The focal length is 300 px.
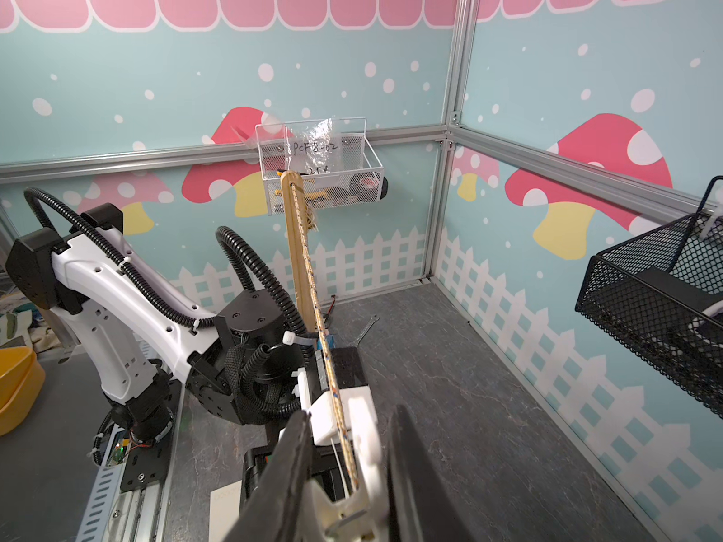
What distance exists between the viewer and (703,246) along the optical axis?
38.1cm

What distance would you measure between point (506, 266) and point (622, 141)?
0.310 meters

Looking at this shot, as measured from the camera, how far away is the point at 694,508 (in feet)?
1.559

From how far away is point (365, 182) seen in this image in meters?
0.653

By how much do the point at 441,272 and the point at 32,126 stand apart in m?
1.008

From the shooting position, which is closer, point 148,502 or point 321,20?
point 148,502

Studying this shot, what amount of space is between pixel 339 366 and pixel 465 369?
59.6cm

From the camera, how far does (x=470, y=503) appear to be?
51.3 centimetres

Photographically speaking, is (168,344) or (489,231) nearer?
(168,344)

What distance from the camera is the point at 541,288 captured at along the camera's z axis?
65.3 cm

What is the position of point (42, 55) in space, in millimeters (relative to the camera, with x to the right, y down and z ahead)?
(-547, -344, 476)

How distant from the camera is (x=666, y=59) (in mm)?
411

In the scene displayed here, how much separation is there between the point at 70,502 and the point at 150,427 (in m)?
0.144

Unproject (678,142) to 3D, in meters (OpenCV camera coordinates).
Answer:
(0.411, -0.157, 0.417)

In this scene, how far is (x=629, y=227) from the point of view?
19.11 inches

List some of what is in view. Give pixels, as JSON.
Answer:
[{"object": "string", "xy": [318, 314]}, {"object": "white clothespin", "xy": [359, 450]}]

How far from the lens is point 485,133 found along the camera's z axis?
0.709 m

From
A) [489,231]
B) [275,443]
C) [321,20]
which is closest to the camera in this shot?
[275,443]
